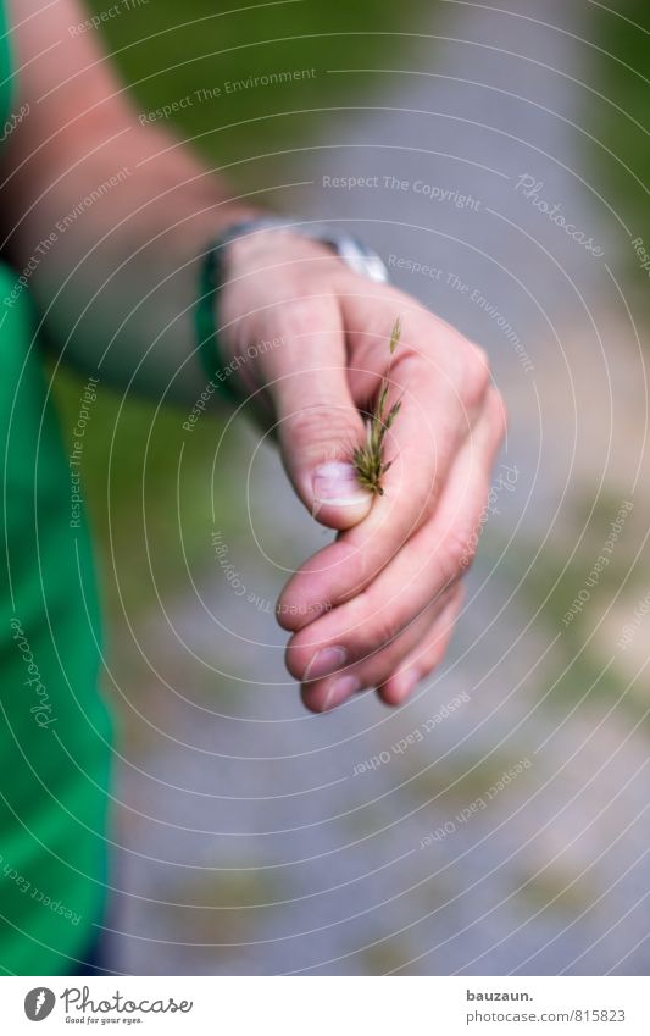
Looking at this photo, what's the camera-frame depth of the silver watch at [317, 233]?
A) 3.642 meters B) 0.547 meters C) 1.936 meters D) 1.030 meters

B

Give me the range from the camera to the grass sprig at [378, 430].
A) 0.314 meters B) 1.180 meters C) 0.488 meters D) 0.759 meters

C

